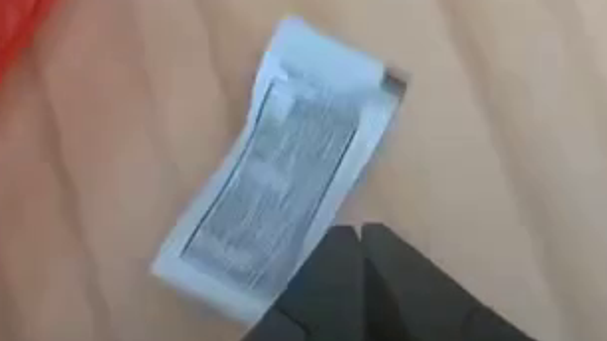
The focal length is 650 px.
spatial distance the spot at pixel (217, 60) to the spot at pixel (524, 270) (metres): 0.081
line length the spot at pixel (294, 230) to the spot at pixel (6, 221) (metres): 0.059
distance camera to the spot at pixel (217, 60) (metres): 0.143
